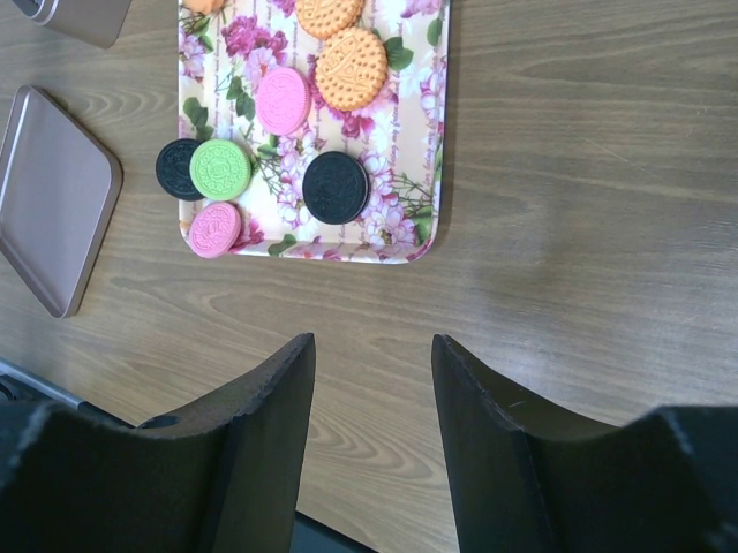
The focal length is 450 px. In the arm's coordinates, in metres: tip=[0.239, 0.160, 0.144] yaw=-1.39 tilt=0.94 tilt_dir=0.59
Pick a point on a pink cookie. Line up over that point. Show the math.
Pink cookie: pixel (283, 97)
Spot straight below the gripper: (481, 296)
Error right in the image ~ -0.132 m
Error up in the image ~ 0.132 m
Image right, in the arm's axes = (cos(yaw), sin(yaw)) = (cos(-1.39), sin(-1.39)) = (0.180, -0.984)
Image up, in the arm's axes = (-sin(yaw), cos(yaw)) = (0.984, 0.180)
Move = error right * image right + error up * image up = -0.132 * (0.180, -0.984) + 0.132 * (0.984, 0.180) = (0.106, 0.154) m
Goal = tip + move = (0.239, 0.160) + (0.106, 0.154) = (0.345, 0.314) m
Length of the move = sqrt(0.106**2 + 0.154**2) = 0.187 m
Lined up to begin with (within 0.02 m)? 0.187 >= 0.02, so no
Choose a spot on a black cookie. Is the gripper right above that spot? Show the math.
Black cookie: pixel (337, 189)
Spot straight below the gripper: (481, 296)
Error right in the image ~ -0.087 m
Error up in the image ~ 0.066 m
Image right, in the arm's axes = (cos(yaw), sin(yaw)) = (cos(-1.39), sin(-1.39)) = (0.180, -0.984)
Image up, in the arm's axes = (-sin(yaw), cos(yaw)) = (0.984, 0.180)
Move = error right * image right + error up * image up = -0.087 * (0.180, -0.984) + 0.066 * (0.984, 0.180) = (0.049, 0.097) m
Goal = tip + move = (0.239, 0.160) + (0.049, 0.097) = (0.288, 0.257) m
Length of the move = sqrt(0.049**2 + 0.097**2) = 0.109 m
Lined up (within 0.02 m)? 0.109 >= 0.02, so no
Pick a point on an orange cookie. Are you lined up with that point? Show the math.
Orange cookie: pixel (352, 62)
Spot straight below the gripper: (481, 296)
Error right in the image ~ -0.074 m
Error up in the image ~ 0.142 m
Image right, in the arm's axes = (cos(yaw), sin(yaw)) = (cos(-1.39), sin(-1.39)) = (0.180, -0.984)
Image up, in the arm's axes = (-sin(yaw), cos(yaw)) = (0.984, 0.180)
Move = error right * image right + error up * image up = -0.074 * (0.180, -0.984) + 0.142 * (0.984, 0.180) = (0.126, 0.098) m
Goal = tip + move = (0.239, 0.160) + (0.126, 0.098) = (0.365, 0.258) m
Length of the move = sqrt(0.126**2 + 0.098**2) = 0.160 m
Lined up (within 0.02 m)? 0.160 >= 0.02, so no
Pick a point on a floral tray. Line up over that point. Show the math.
Floral tray: pixel (228, 46)
Spot straight below the gripper: (481, 296)
Error right in the image ~ -0.188 m
Error up in the image ~ 0.181 m
Image right, in the arm's axes = (cos(yaw), sin(yaw)) = (cos(-1.39), sin(-1.39)) = (0.180, -0.984)
Image up, in the arm's axes = (-sin(yaw), cos(yaw)) = (0.984, 0.180)
Move = error right * image right + error up * image up = -0.188 * (0.180, -0.984) + 0.181 * (0.984, 0.180) = (0.144, 0.218) m
Goal = tip + move = (0.239, 0.160) + (0.144, 0.218) = (0.383, 0.378) m
Length of the move = sqrt(0.144**2 + 0.218**2) = 0.261 m
Lined up to begin with (within 0.02 m)? 0.261 >= 0.02, so no
